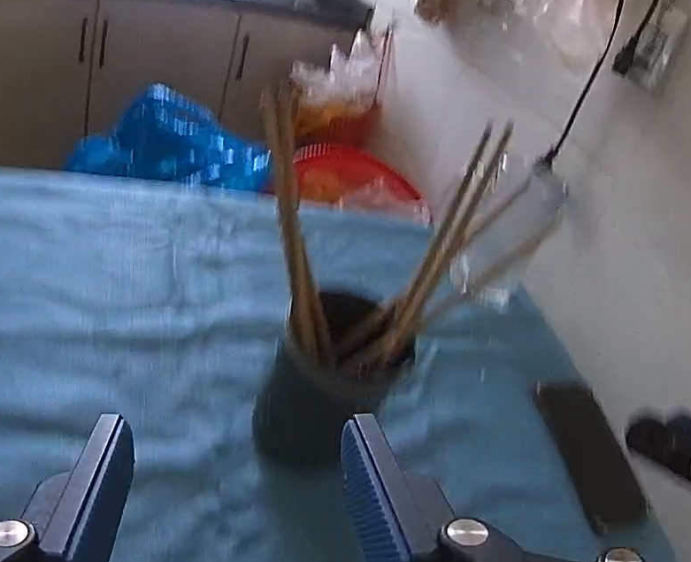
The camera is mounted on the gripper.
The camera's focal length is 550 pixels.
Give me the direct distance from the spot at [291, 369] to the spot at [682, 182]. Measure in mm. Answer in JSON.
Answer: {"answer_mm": 546}
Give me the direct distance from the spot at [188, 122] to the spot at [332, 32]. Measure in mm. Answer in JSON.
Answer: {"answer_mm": 670}
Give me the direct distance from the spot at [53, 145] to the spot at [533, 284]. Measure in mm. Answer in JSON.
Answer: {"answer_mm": 1254}
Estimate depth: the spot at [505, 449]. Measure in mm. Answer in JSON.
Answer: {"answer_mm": 433}
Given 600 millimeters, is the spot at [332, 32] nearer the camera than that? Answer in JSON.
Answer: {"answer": false}
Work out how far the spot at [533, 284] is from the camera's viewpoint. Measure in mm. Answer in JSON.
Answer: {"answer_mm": 813}
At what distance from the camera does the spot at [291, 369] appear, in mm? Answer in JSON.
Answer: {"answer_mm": 309}
